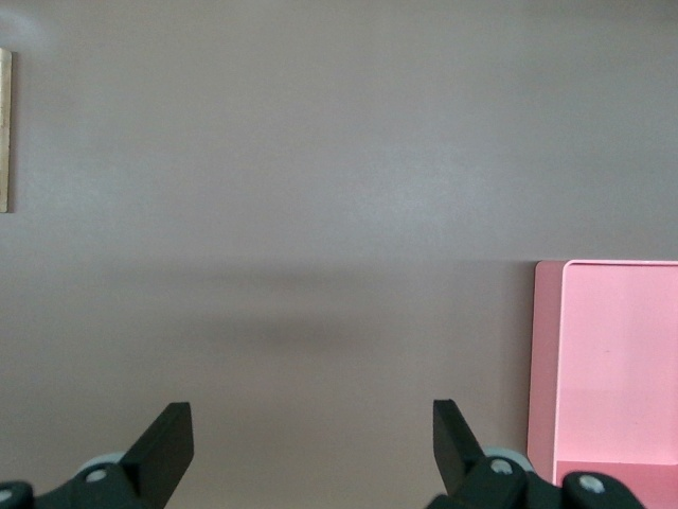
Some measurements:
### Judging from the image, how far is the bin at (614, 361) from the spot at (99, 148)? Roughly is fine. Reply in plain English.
As the crow flies, the bin at (614, 361) to the spot at (99, 148) is 83 centimetres.

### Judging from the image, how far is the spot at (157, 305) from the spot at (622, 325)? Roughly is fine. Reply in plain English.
As the crow flies, the spot at (157, 305) to the spot at (622, 325) is 69 centimetres.

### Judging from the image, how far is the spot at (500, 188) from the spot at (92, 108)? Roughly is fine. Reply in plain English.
As the crow flies, the spot at (500, 188) to the spot at (92, 108) is 61 centimetres.

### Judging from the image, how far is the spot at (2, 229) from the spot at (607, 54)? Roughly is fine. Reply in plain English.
As the crow flies, the spot at (2, 229) to the spot at (607, 54) is 92 centimetres.

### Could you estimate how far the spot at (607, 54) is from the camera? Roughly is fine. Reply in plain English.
Looking through the camera, the spot at (607, 54) is about 57 centimetres away.

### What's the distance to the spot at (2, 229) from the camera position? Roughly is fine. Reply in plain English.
From the look of it, the spot at (2, 229) is 62 centimetres from the camera.

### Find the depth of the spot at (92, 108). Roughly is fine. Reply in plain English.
From the look of it, the spot at (92, 108) is 61 centimetres from the camera.

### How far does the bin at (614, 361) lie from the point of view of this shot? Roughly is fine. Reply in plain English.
The bin at (614, 361) sits 60 centimetres from the camera.

